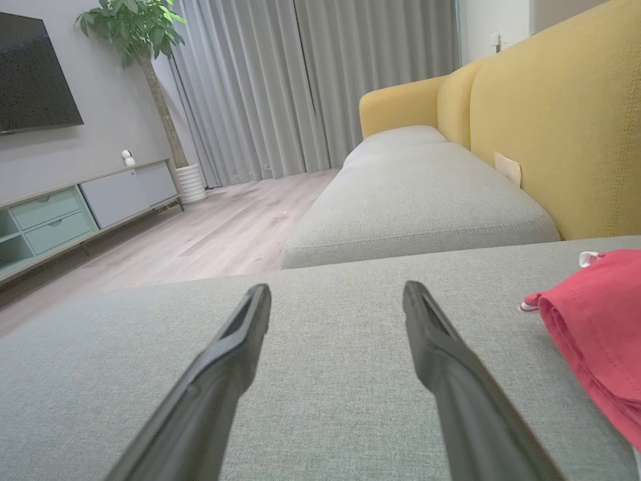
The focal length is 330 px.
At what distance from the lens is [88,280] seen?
6.128 ft

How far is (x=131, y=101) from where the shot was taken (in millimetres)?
3231

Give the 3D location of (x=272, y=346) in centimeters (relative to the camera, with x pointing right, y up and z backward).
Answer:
(-4.4, -9.9, -30.2)

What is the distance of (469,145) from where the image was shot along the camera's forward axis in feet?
5.119

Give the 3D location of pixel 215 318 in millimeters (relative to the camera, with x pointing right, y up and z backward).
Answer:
(-120, -90, -376)

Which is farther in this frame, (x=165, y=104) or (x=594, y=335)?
(x=165, y=104)

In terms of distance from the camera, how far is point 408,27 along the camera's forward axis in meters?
3.270

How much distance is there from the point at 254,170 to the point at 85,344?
389.0 centimetres

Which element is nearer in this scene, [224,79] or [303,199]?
[303,199]

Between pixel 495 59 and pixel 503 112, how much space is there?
1.182 feet

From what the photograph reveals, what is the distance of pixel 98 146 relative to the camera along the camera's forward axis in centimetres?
280.4

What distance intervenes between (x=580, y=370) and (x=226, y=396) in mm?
216

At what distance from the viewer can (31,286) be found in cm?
197.2

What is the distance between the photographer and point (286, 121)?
3.818 meters

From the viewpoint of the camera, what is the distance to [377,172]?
1073 millimetres

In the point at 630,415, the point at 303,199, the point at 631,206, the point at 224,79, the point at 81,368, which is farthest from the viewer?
the point at 224,79

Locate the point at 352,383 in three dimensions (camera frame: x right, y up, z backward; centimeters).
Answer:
(2.5, -10.8, -24.0)

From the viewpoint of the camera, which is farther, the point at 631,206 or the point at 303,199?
the point at 303,199

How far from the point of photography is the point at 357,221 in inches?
27.82

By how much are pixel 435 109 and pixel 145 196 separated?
7.933ft

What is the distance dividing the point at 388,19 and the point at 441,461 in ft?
12.759

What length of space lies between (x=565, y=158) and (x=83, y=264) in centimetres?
261.1

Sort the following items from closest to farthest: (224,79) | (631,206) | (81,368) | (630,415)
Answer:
(630,415)
(81,368)
(631,206)
(224,79)
